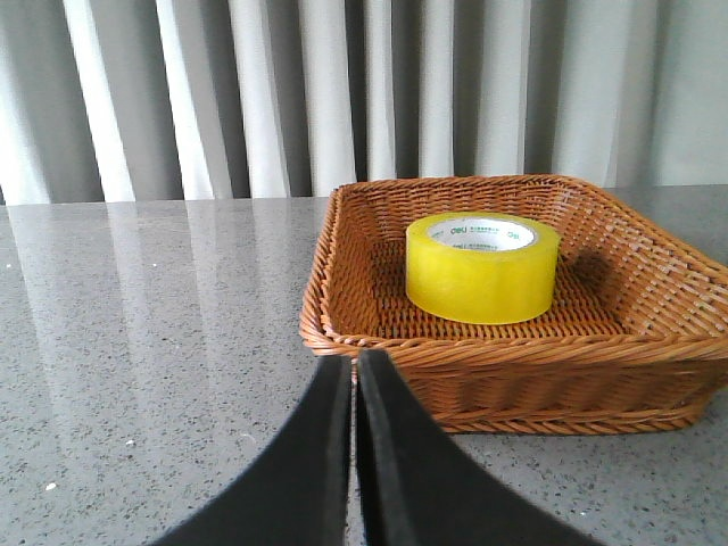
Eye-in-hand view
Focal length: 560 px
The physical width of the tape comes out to 10.7 cm.
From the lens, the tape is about 37.5 cm away.
